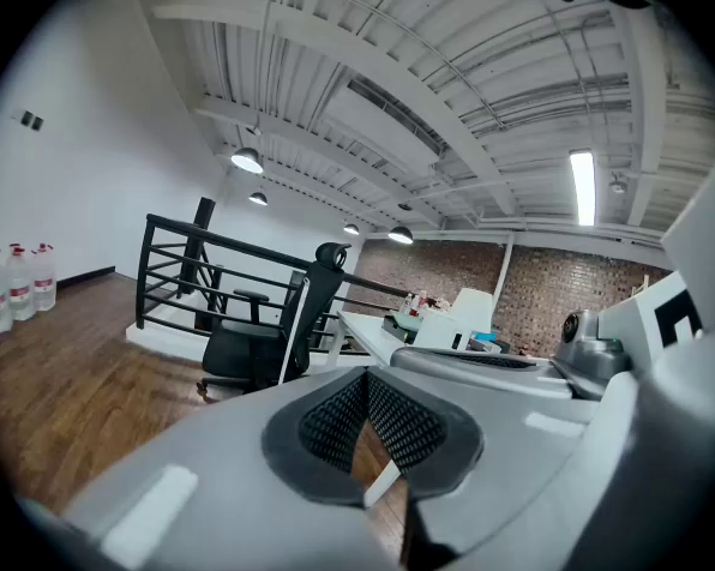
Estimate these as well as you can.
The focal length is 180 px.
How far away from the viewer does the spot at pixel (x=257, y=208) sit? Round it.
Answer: ~517 cm
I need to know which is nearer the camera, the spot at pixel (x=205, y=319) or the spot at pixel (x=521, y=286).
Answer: the spot at pixel (x=521, y=286)
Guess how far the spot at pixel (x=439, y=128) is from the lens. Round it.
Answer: ~146 cm
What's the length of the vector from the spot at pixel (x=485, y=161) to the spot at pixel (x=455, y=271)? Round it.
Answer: ~251 cm
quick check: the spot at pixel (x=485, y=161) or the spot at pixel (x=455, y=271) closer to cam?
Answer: the spot at pixel (x=485, y=161)
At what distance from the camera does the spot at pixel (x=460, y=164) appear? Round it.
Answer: ~222 cm
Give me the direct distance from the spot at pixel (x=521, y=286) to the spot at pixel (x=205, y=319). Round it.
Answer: ~614 cm
